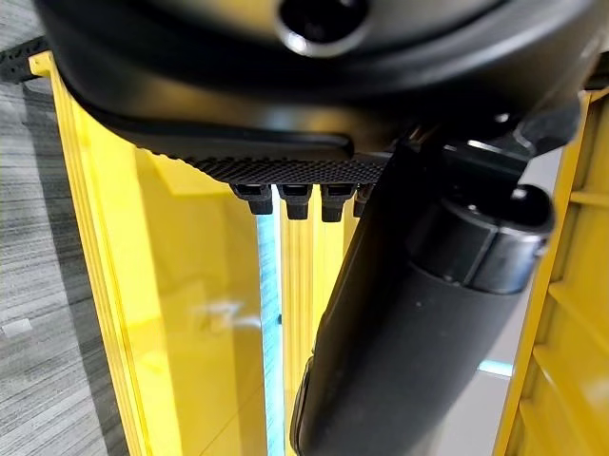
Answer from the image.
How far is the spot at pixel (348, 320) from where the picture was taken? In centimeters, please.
about 6.5 centimeters
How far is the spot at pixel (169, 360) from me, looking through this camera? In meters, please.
about 0.620 meters
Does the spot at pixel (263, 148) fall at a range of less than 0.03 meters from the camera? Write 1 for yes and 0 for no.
0
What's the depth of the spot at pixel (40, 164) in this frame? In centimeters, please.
about 54.0 centimeters
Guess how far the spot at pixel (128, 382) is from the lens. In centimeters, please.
about 54.9 centimeters
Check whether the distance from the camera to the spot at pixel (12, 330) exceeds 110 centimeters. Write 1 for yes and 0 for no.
0
